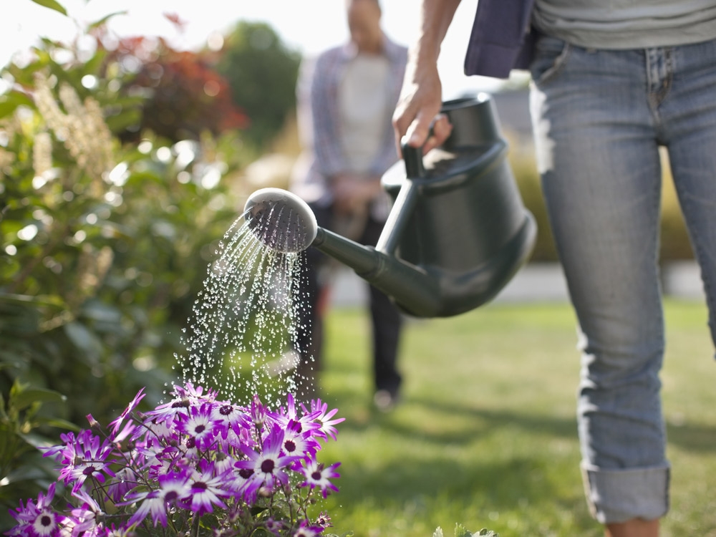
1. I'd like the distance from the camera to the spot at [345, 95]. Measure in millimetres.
Close to 4277 millimetres.
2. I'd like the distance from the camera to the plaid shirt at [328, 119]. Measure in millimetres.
Close to 4269 millimetres.
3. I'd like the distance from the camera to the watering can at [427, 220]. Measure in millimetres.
Close to 2315 millimetres.
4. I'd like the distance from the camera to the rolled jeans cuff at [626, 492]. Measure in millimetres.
Close to 2312 millimetres.
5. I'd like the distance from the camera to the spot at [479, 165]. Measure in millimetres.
Close to 2370 millimetres.
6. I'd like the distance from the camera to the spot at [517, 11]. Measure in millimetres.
Close to 2346 millimetres.
